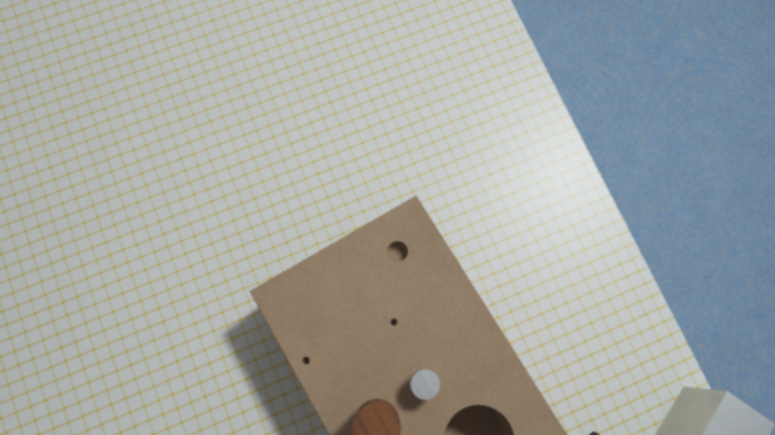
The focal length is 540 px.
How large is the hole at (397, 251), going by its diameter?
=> Approx. 1.3 cm.
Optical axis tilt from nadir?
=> Approx. 14 deg.
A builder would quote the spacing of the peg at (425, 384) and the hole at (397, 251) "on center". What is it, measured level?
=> Approx. 7.9 cm.
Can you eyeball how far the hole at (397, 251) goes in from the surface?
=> Approx. 0.8 cm.
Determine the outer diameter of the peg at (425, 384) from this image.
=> Approx. 1.6 cm.
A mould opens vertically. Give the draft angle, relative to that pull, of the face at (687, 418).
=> Approx. 0 deg.
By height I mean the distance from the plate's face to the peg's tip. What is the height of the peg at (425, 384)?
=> Approx. 1.6 cm.
